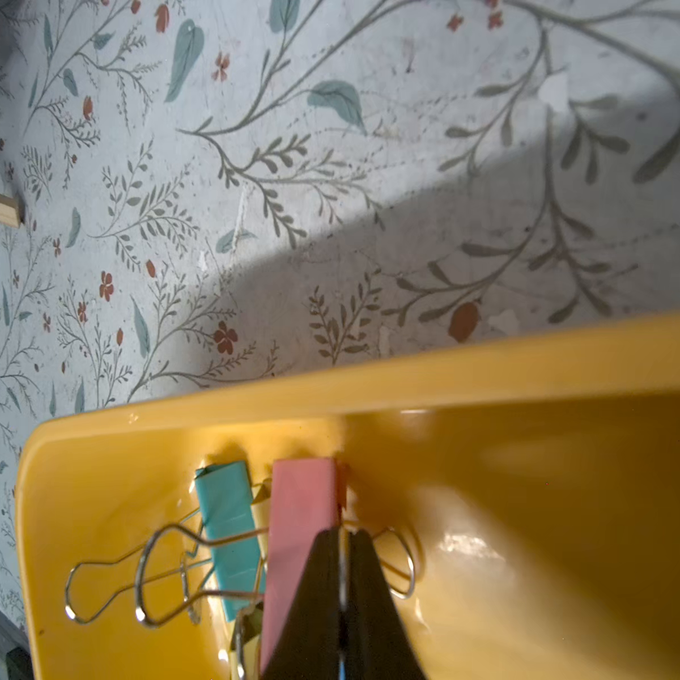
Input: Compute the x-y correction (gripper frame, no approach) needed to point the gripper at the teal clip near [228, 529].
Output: 0.046 meters to the left and 0.039 meters down
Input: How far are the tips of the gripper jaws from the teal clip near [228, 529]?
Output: 0.070 meters
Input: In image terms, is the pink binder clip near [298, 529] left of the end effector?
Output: yes
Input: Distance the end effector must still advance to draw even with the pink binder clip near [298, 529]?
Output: 0.006 meters
